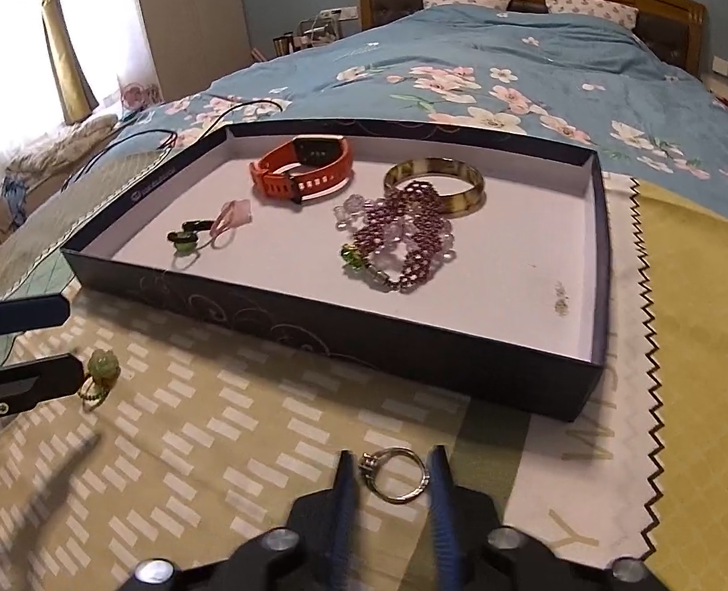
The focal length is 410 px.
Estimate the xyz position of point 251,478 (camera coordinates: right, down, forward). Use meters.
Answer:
(-0.039, 0.060, 0.125)

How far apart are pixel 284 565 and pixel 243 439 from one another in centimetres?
7.7

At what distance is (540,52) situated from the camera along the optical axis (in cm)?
113.9

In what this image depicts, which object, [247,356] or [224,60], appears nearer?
[247,356]

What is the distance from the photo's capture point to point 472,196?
0.225 meters

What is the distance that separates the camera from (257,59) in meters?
2.539

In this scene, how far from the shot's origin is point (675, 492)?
0.097 metres

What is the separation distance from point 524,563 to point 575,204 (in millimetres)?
224

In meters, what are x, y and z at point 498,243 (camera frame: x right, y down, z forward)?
(0.069, -0.028, 0.203)

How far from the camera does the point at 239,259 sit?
0.719ft

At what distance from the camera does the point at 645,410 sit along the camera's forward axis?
0.123m

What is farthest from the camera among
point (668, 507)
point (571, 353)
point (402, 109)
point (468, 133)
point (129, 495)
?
point (402, 109)

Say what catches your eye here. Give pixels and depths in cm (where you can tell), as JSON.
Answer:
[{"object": "jade-green ring", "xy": [103, 368]}, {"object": "silver ring", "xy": [394, 475]}, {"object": "dark blue tray", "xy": [387, 341], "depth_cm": 13.7}]

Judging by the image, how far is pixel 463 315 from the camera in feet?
0.552

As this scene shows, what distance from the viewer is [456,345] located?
124mm

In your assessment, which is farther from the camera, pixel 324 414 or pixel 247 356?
pixel 247 356

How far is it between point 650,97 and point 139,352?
1229mm

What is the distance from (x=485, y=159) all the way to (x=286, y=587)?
26.3 centimetres
